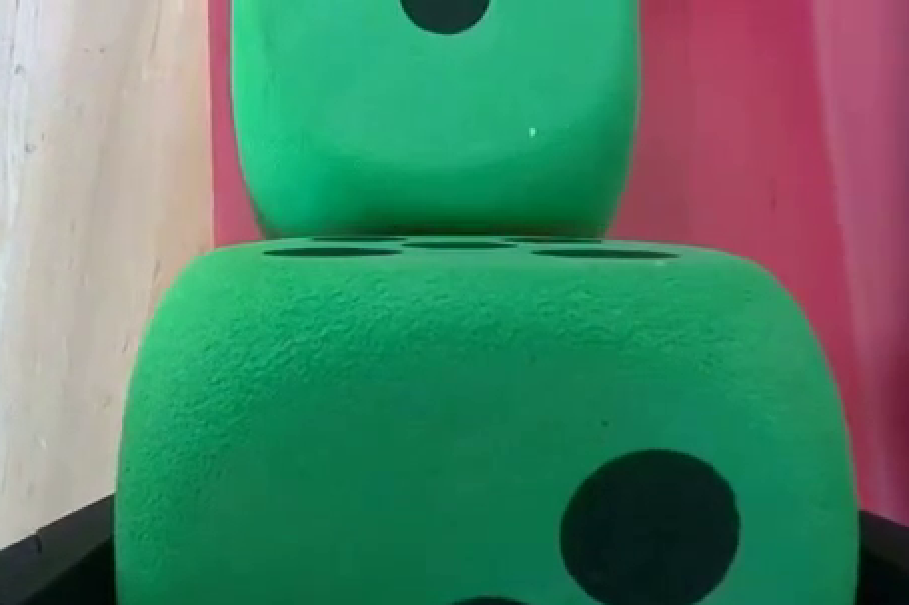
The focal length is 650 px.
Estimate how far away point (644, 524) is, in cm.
6.2
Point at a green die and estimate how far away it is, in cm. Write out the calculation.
Location: (484, 480)
Opposite edges: (120, 478), (852, 478)
Apparent span = 852 - 120 = 732 px
Actual span ≈ 7.3 cm
Depth = focal length * actual span / apparent span = 650 * 7.3 / 732 = 6.5 cm
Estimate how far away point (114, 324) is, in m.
0.191
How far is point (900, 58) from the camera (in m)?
0.179
